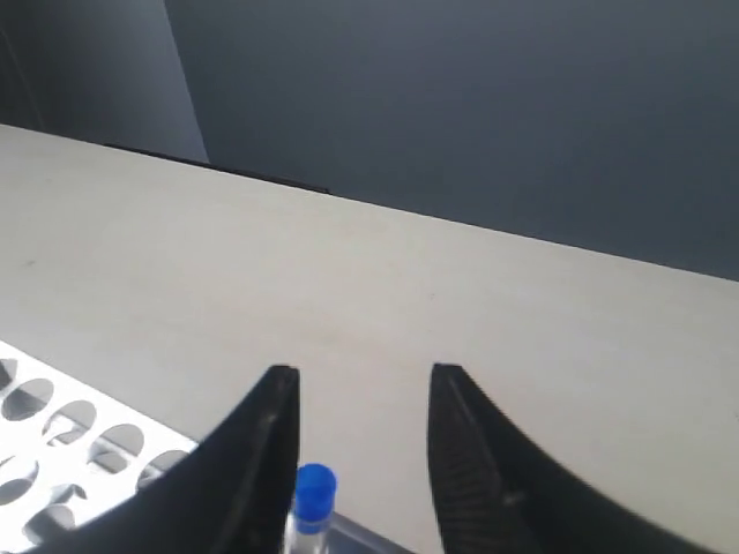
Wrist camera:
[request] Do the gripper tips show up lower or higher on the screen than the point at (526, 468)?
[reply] higher
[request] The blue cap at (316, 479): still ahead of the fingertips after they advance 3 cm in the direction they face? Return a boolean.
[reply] false
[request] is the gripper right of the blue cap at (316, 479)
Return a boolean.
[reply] true
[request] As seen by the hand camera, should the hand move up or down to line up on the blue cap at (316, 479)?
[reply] down
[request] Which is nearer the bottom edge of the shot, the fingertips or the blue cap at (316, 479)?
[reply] the blue cap at (316, 479)
